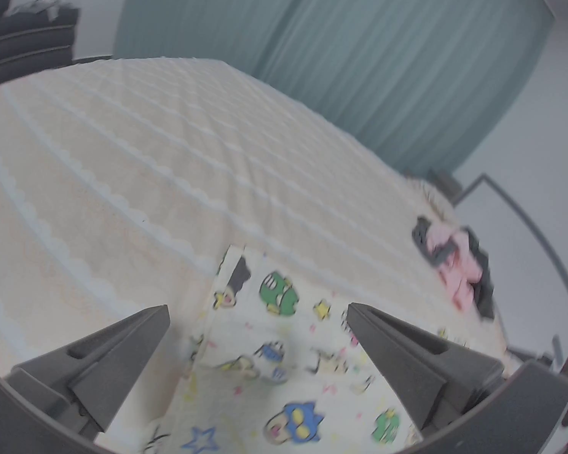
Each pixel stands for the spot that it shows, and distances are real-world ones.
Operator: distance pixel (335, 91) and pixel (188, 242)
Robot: 148.6 cm
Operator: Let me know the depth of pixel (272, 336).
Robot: 17.2 cm
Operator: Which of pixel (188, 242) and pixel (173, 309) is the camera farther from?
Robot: pixel (188, 242)
